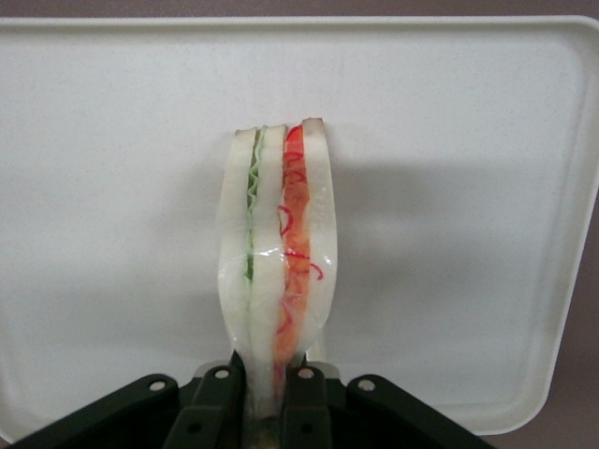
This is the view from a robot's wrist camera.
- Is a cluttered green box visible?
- no
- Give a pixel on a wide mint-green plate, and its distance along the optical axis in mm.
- No wide mint-green plate in view, so I can't say.
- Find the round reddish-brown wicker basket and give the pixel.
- I can't find the round reddish-brown wicker basket in this picture.
